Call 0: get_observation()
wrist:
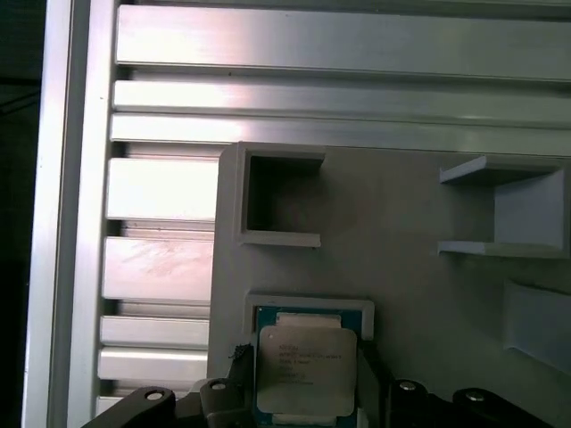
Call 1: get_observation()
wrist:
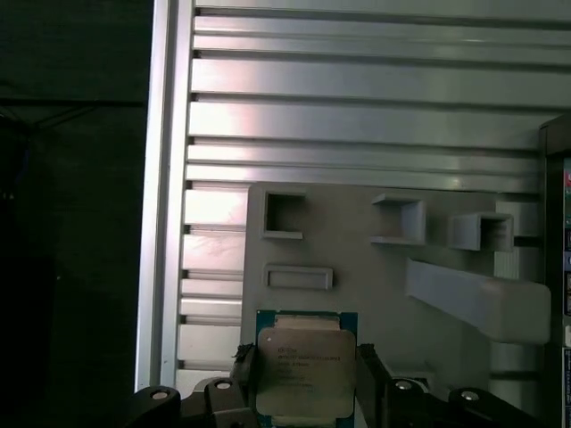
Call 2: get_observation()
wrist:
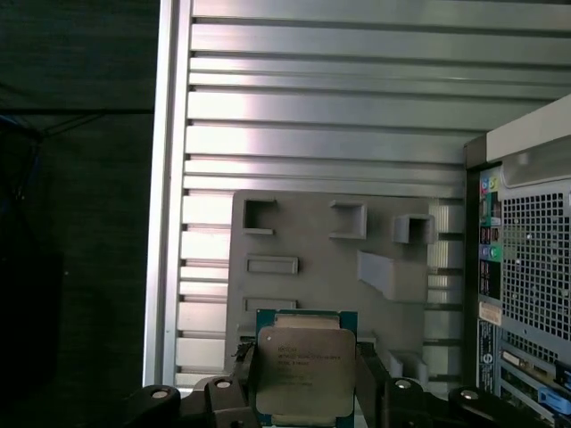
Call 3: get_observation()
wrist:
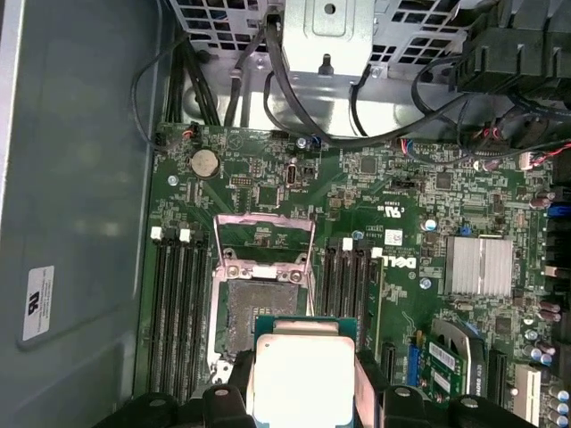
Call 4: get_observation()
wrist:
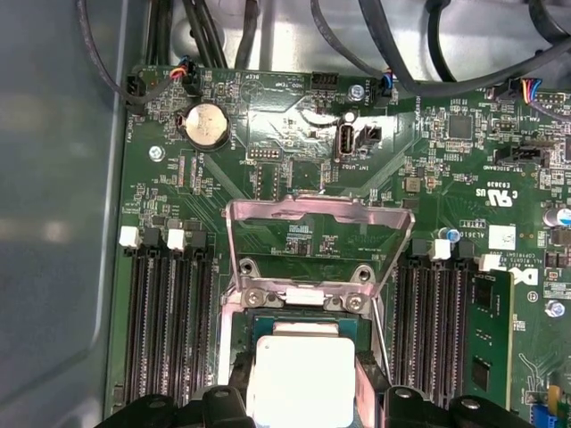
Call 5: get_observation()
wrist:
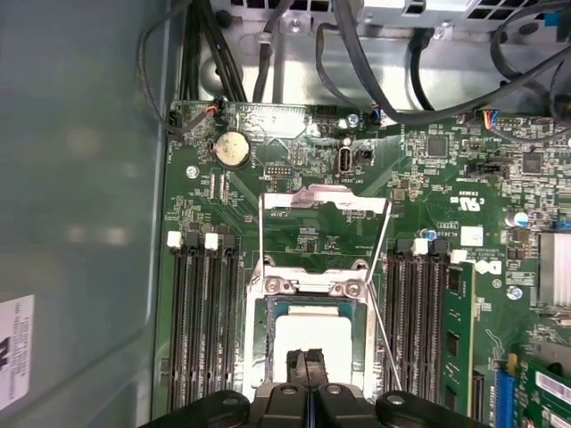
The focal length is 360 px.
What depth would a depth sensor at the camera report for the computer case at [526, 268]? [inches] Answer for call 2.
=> 12.0
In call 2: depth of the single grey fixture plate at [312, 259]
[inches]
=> 15.4
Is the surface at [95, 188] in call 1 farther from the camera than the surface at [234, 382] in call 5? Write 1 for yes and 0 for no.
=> 1
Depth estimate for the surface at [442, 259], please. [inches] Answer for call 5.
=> 7.9
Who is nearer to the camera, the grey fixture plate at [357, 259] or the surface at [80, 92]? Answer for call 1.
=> grey fixture plate at [357, 259]
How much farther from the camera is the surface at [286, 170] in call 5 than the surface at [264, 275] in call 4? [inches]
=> 1.7
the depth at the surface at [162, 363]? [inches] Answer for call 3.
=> 10.2
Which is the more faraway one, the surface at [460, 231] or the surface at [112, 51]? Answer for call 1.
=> surface at [112, 51]
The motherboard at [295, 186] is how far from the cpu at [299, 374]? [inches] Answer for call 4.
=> 3.3
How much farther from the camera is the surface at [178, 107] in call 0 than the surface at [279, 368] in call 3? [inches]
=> 1.3
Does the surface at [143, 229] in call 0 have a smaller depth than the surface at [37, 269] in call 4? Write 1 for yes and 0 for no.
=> 0
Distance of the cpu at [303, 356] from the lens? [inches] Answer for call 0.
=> 6.0
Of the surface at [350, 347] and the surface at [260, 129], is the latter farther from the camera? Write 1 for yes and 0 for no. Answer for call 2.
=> 1
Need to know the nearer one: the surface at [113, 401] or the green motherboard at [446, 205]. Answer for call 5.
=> surface at [113, 401]
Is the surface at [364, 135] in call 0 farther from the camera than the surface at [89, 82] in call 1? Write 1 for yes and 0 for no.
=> 0
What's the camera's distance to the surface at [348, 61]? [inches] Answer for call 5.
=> 9.0
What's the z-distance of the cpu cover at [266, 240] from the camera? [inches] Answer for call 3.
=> 10.4
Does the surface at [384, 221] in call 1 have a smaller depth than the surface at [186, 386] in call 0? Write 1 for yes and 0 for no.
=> 0
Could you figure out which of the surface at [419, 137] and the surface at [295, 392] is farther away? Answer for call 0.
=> surface at [419, 137]
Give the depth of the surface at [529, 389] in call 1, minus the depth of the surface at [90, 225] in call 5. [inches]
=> 6.9
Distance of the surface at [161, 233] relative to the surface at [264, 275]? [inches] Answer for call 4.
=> 2.0
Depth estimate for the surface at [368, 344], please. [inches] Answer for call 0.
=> 6.1
